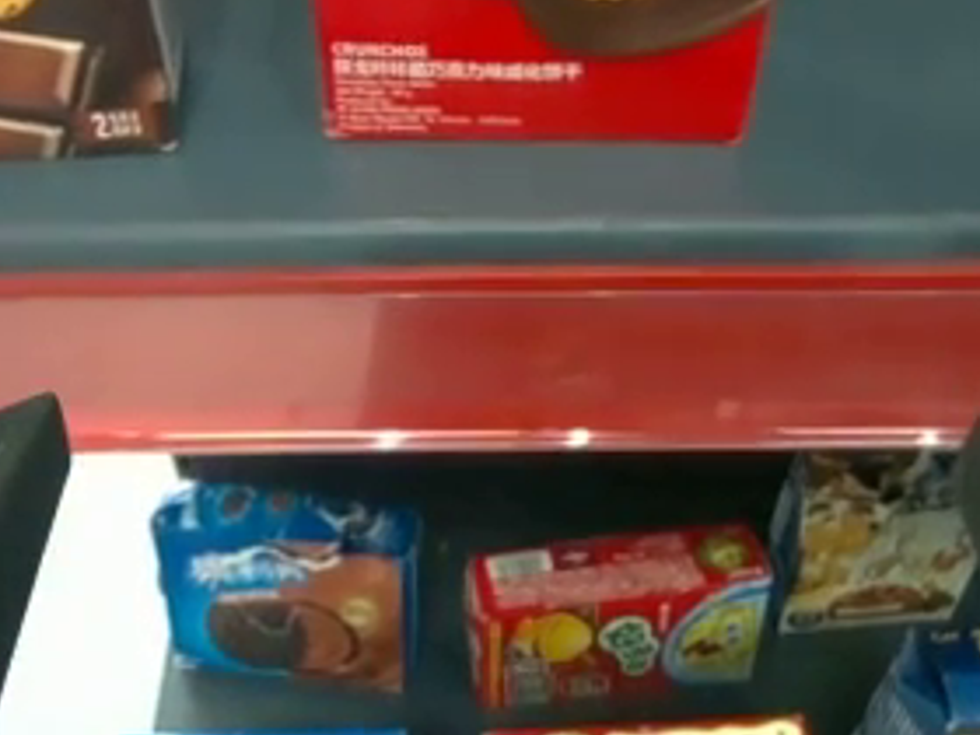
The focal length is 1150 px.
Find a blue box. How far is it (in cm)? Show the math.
Position in the image: (292, 568)
Endpoints: (160, 569), (414, 599)
Apparent span = √((414 − 160)² + (599 − 569)²) = 256 px
Physical span ≈ 13.1 cm
Depth = focal length × physical span ÷ apparent span = 1150 × 13.1 ÷ 256 = 58.8 cm
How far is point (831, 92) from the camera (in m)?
0.28
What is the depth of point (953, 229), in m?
0.24
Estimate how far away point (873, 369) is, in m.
0.25
